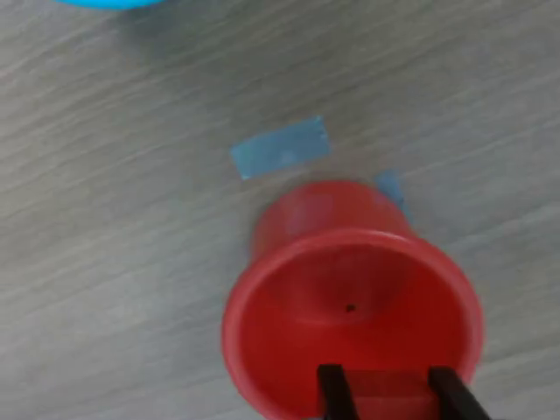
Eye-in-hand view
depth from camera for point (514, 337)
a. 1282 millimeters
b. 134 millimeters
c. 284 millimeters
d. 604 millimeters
c.
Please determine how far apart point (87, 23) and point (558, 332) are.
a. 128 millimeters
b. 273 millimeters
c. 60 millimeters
b.
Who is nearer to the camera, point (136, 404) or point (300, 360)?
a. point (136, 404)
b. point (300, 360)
b.
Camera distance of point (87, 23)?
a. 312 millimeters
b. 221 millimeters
b.
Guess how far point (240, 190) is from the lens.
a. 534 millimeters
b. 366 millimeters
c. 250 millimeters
c.
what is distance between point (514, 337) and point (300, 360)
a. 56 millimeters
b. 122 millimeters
b.
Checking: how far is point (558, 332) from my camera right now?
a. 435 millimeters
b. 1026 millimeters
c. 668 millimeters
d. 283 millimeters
d.
